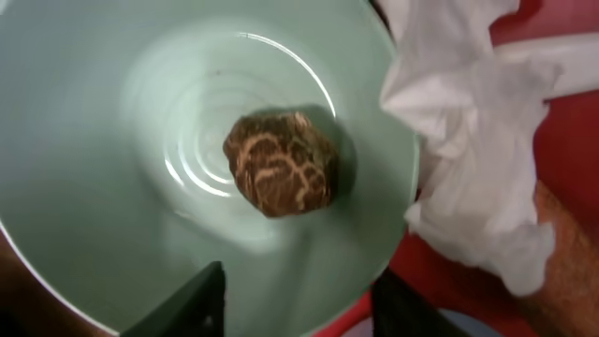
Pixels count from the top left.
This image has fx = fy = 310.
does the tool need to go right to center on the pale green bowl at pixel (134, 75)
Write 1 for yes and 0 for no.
0
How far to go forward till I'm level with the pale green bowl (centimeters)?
The pale green bowl is 4.2 centimeters ahead.
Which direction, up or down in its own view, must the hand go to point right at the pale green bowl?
Head up to aim at the pale green bowl.
